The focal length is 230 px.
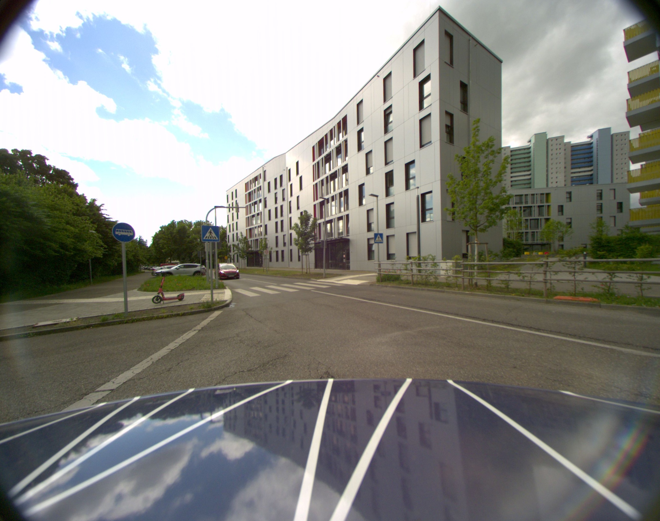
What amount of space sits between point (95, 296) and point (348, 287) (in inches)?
522

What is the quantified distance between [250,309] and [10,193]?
12.1m

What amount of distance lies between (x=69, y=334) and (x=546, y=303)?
13411 mm

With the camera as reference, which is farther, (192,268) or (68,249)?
(192,268)

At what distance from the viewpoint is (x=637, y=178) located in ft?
58.4

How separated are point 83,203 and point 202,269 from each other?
42.0 ft

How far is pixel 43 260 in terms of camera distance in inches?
524

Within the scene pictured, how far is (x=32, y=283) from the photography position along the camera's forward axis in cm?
1289

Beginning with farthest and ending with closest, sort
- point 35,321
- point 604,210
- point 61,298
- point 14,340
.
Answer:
point 604,210, point 61,298, point 35,321, point 14,340

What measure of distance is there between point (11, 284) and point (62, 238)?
3700 mm

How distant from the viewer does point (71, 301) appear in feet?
34.5

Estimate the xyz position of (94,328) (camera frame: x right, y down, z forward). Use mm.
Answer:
(-6505, 1794, 6377)

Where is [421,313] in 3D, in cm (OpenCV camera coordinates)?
(263, 147, 672)

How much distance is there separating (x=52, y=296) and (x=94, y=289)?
11.1ft

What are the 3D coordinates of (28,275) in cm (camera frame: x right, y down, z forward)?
(-1673, 67, 1280)

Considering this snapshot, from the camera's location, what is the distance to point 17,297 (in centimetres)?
1086

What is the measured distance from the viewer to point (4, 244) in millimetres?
11254

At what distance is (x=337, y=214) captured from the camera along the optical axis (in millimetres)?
28690

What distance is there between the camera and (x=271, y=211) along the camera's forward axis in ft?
156

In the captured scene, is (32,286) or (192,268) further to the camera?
(192,268)

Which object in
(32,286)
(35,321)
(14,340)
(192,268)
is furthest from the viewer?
(192,268)

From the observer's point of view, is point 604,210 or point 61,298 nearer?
point 61,298

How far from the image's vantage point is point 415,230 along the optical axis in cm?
1802
